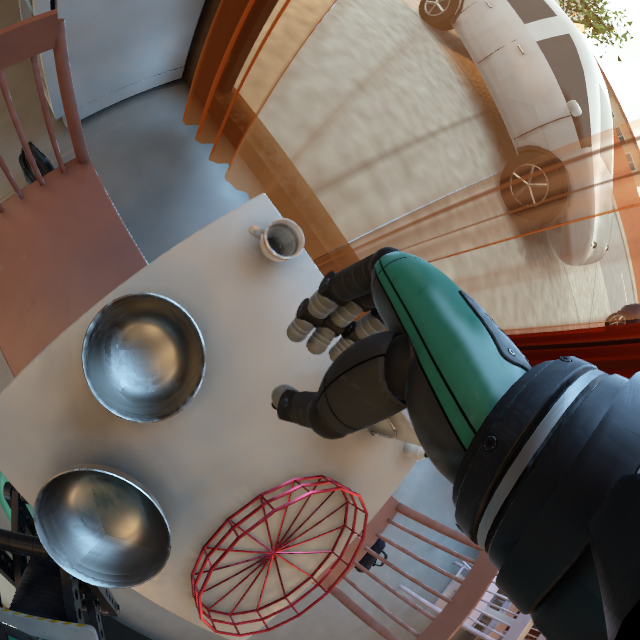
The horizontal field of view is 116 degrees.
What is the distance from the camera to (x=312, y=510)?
0.476 meters

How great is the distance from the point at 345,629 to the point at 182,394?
204.6 centimetres

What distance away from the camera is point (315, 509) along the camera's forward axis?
1.565 ft

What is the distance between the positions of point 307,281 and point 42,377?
42.8cm

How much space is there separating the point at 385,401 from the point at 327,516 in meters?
0.500

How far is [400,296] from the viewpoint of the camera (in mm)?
109

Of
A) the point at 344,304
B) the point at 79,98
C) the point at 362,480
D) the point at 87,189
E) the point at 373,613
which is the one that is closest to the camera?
the point at 344,304

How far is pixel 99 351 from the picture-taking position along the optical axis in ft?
1.071

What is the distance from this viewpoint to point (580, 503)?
34 millimetres

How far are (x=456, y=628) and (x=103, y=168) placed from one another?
191.9cm

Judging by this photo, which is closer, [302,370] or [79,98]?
[302,370]

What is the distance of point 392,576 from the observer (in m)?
1.476

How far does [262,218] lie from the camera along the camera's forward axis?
0.482m

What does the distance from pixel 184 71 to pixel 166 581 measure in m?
1.794

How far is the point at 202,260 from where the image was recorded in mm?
430

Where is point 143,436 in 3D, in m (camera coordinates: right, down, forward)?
(-0.239, 0.158, 0.365)

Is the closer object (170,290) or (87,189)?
(170,290)

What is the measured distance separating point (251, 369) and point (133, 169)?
1.094 m

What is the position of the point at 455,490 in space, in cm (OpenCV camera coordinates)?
(3.5, 4.4, 6.8)

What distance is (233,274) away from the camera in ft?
1.482

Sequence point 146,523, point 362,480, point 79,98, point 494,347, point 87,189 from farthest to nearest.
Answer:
point 79,98 → point 87,189 → point 362,480 → point 146,523 → point 494,347

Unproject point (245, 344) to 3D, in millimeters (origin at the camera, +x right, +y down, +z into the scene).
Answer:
(-108, 36, 452)

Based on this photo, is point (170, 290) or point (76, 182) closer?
point (170, 290)
